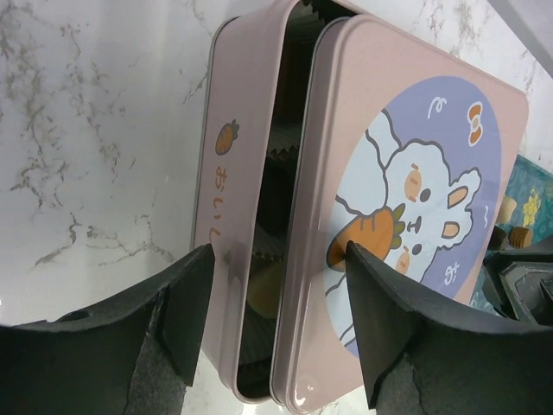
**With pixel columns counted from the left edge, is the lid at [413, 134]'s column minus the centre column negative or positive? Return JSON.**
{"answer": "positive"}

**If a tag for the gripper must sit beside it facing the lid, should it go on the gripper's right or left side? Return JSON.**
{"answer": "right"}

